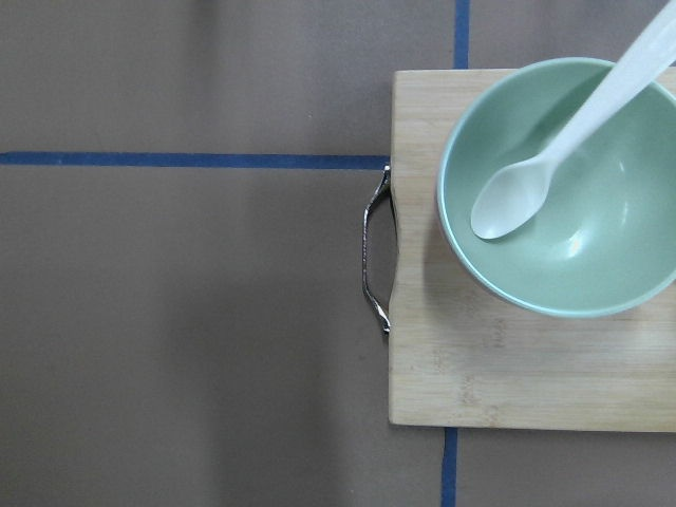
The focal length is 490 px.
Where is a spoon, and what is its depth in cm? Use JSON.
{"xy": [512, 195], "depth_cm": 29.2}
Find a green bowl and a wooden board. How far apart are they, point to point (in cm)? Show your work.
Green bowl: pixel (595, 254), depth ~ 29.3 cm
Wooden board: pixel (477, 361), depth ~ 32.5 cm
Offset in the image plane ~ 9.4 cm
Depth offset = 32.5 - 29.3 = 3.2 cm
Distance = sqrt(offset in the image plane**2 + depth offset**2) = sqrt(9.4**2 + 3.2**2) = 9.9 cm
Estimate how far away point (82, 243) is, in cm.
35.8
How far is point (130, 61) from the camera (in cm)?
35.9
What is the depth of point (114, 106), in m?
0.359
